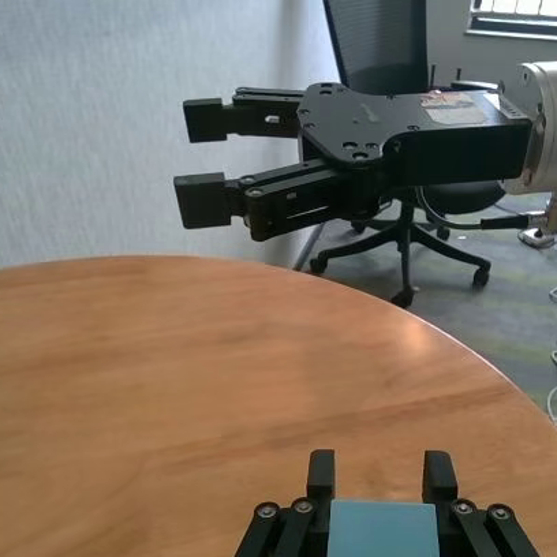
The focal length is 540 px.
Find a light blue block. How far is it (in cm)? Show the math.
Location: (372, 535)
Endpoints: (329, 536), (437, 536)
Size in the image = 437 − 329 = 108 px
Physical size ≈ 2.6 cm
Depth = focal length × physical size ÷ size in the image = 540 × 2.6 ÷ 108 = 13.0 cm
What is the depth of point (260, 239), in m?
0.20
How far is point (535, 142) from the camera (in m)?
0.23
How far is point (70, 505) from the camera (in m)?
0.27
